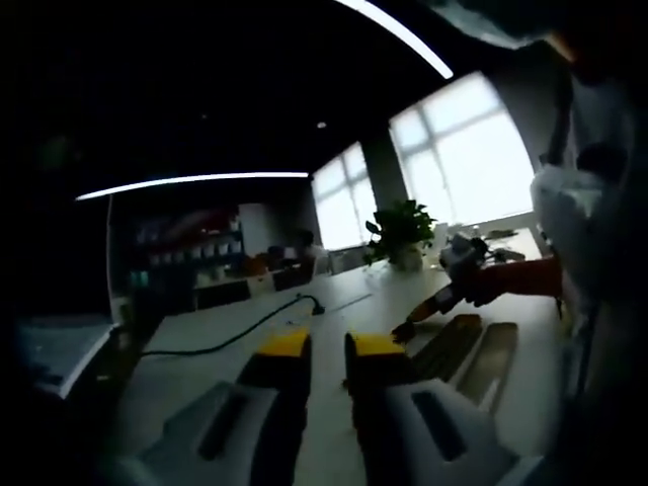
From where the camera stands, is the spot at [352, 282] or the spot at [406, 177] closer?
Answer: the spot at [352, 282]
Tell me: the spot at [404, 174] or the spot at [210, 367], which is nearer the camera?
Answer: the spot at [210, 367]
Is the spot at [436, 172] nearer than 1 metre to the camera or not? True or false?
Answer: false
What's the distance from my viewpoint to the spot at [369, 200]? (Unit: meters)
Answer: 3.41 metres
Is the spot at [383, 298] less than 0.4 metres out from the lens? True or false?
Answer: false
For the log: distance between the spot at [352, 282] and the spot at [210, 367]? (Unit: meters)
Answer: 0.77 metres
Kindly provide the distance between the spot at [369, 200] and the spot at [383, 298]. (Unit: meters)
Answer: 2.95 metres
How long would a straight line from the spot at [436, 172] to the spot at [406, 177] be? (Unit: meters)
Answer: 0.49 metres
